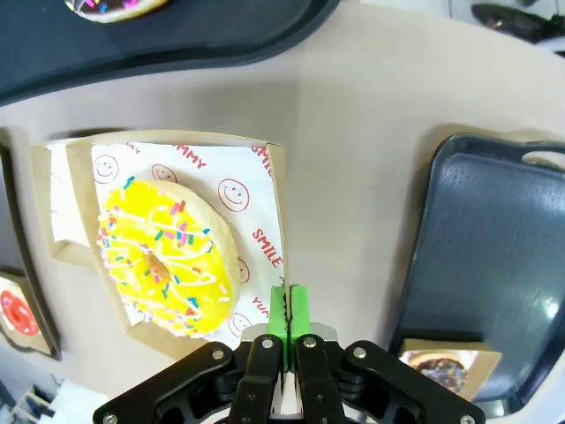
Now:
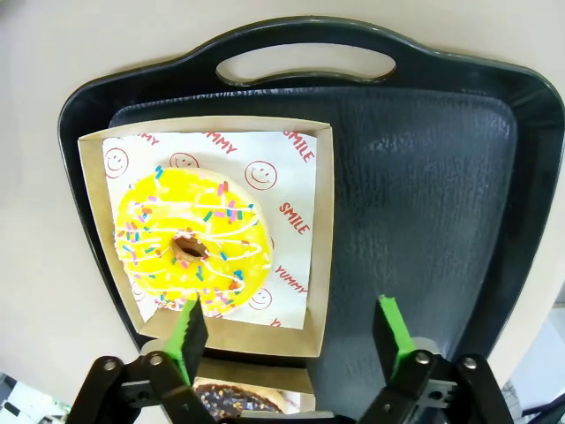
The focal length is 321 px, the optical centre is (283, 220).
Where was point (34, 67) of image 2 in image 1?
[380, 90]
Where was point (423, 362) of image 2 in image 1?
on the gripper
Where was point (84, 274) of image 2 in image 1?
[346, 272]
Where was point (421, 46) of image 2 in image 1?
out of view
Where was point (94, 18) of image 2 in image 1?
[448, 82]
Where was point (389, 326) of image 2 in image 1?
on the gripper
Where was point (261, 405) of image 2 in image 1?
[461, 371]
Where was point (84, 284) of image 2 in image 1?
[338, 283]
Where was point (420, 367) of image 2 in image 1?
on the gripper
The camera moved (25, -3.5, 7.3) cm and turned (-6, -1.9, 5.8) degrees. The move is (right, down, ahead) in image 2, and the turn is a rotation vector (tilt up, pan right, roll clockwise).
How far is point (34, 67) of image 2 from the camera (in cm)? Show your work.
In image 1: (380, 90)
Lens distortion: too large to triangulate
Depth by eye ≈ 15.6 cm
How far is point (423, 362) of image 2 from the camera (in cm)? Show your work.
In image 1: it moves with the camera, so can't triangulate
Depth by eye ≈ 8.7 cm
